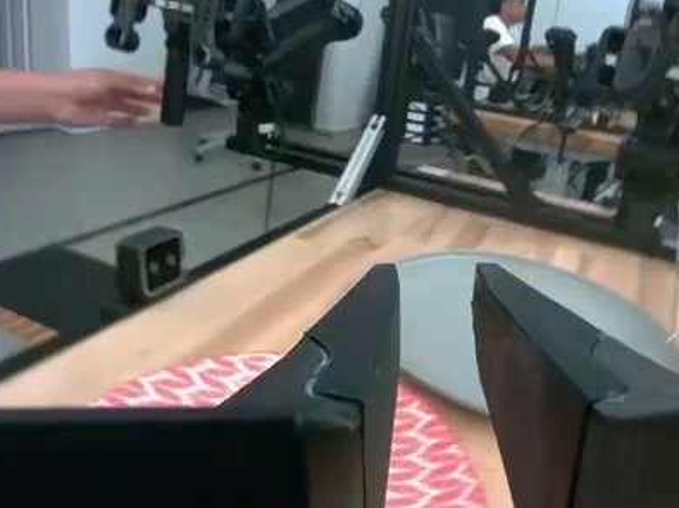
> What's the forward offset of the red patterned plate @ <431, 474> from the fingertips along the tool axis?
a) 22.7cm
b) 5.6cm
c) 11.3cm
c) 11.3cm
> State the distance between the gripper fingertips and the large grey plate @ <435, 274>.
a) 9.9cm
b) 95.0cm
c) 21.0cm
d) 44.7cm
d) 44.7cm
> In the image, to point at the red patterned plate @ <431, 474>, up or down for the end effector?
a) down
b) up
a) down
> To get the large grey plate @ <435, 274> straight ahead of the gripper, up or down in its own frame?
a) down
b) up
a) down
